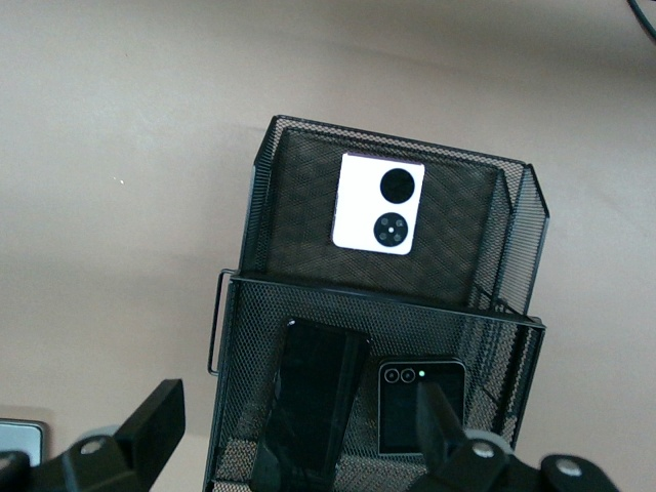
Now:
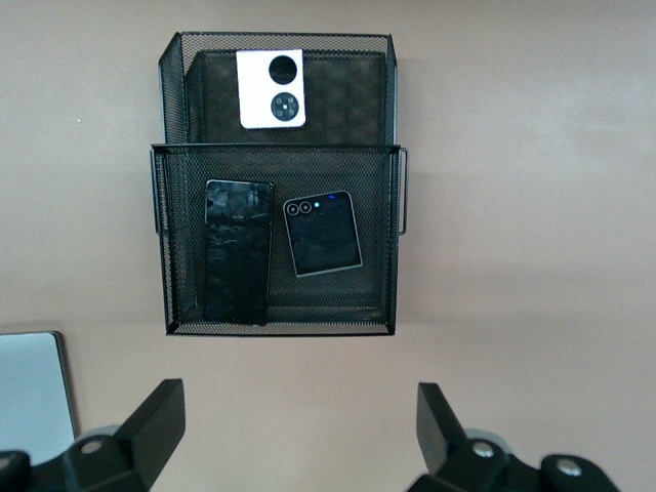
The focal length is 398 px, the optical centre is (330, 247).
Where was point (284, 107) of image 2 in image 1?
[390, 230]
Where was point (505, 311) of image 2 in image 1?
hidden
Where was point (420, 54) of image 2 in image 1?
[541, 176]
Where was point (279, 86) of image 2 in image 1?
[389, 204]
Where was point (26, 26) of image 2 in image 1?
[81, 63]
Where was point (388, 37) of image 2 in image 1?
[528, 166]
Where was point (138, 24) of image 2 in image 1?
[217, 82]
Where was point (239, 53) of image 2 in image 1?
[347, 156]
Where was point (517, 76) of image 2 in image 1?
[644, 218]
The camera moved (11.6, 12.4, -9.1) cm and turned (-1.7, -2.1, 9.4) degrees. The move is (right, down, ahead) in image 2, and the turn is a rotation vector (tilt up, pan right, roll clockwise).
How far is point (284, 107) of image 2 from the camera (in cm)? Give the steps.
In image 1: (390, 230)
Lens distortion: small
Corrected for the turn = (390, 230) rotated by (1.7, 2.1, -9.4) degrees = (400, 207)
Shift in x = 400 - 284 = 116 px
Pixels from centre = 400 - 330 = 70 px
Depth = (focal length * move right - pixels from centre * move ahead) / shift = (398 * 11.6 - 70 * (-9.1)) / 116 = (4616.8 - (-637)) / 116 = 5253.8 / 116 = 45.3 cm
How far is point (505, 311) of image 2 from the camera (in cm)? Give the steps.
In image 1: hidden, so can't triangulate
Depth: about 58.2 cm
